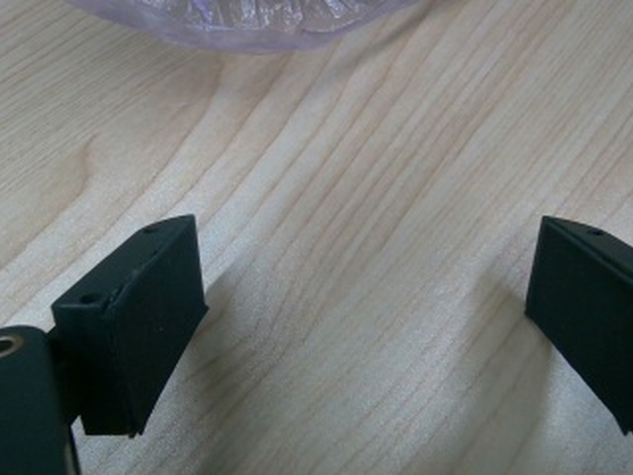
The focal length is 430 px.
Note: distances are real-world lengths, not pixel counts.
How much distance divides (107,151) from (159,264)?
67mm

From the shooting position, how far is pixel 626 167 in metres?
0.118

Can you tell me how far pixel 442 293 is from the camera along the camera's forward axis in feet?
0.340

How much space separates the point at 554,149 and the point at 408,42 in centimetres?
5.9

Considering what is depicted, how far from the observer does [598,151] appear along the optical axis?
12.1cm

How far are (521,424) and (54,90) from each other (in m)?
0.160

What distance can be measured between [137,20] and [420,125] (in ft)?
0.316

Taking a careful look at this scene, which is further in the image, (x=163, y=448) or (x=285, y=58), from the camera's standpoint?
(x=285, y=58)

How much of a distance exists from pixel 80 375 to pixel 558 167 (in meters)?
0.124

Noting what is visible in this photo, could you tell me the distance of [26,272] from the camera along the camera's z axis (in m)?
0.110

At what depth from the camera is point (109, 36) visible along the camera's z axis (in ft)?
0.483

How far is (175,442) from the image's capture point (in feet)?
0.300

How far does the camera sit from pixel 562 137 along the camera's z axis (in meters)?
0.123

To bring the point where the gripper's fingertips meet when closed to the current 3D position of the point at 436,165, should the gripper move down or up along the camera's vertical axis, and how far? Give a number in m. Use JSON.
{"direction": "up", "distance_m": 0.028}

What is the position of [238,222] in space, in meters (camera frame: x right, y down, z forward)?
(-0.020, -0.004, 0.114)

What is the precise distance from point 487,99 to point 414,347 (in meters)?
0.081

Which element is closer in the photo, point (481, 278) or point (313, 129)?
point (481, 278)

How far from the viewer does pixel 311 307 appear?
0.339ft

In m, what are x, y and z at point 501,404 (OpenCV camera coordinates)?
(0.041, 0.037, 0.092)

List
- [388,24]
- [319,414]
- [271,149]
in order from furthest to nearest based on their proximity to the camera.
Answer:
[388,24] > [271,149] > [319,414]

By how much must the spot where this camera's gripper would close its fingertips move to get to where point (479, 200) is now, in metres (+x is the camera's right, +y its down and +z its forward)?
(0.030, -0.017, 0.002)

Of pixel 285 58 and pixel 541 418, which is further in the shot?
pixel 285 58

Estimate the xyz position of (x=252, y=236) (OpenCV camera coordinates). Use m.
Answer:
(-0.017, 0.000, 0.112)

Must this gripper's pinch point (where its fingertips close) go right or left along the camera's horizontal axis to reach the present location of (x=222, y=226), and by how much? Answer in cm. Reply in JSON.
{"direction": "left", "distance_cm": 3.8}

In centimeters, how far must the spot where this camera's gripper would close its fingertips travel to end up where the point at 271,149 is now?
4.4

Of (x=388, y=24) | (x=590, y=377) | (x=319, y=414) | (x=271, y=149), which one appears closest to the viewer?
(x=590, y=377)

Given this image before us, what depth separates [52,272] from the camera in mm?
110
